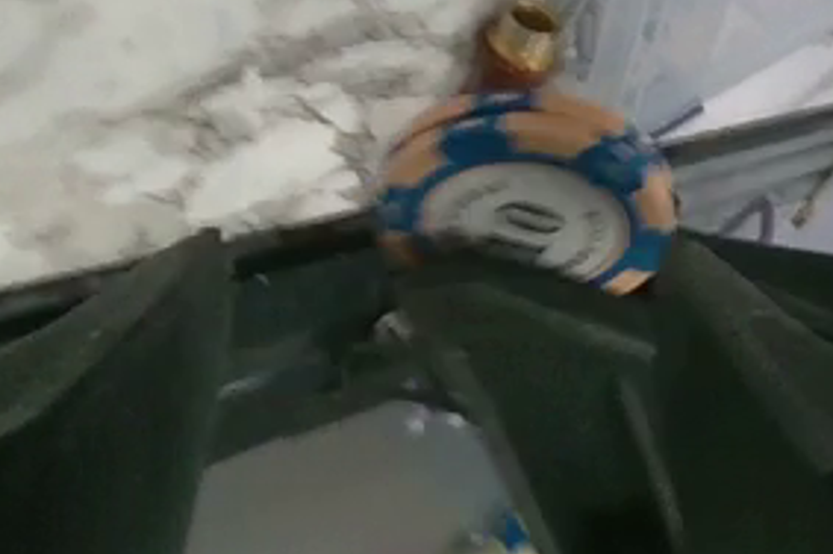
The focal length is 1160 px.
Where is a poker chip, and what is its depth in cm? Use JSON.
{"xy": [537, 178], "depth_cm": 14.8}
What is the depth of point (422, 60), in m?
0.382
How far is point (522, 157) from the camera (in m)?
0.146
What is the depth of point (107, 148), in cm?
31.7
